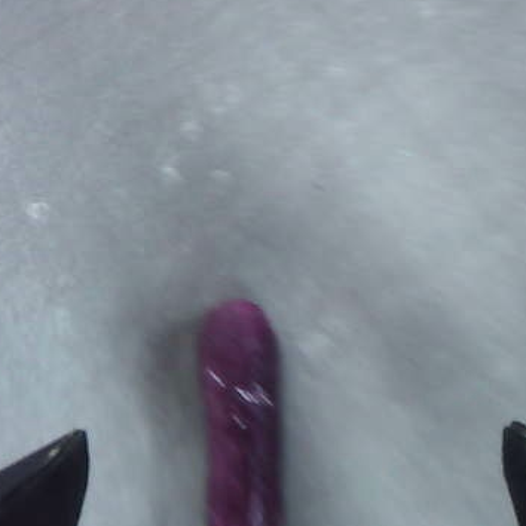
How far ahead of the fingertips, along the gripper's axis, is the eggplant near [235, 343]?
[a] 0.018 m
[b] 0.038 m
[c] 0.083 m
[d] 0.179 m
d

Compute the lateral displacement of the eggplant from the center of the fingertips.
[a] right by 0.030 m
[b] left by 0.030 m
b

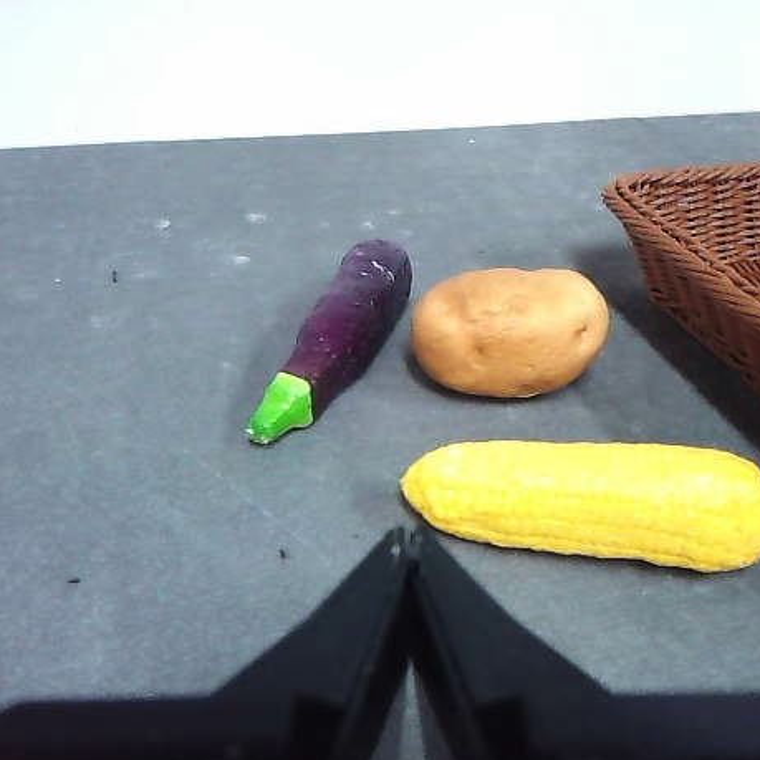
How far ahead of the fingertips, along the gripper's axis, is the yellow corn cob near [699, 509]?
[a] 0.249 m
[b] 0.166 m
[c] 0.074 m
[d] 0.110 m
d

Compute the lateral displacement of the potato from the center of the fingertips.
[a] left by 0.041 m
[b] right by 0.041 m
b

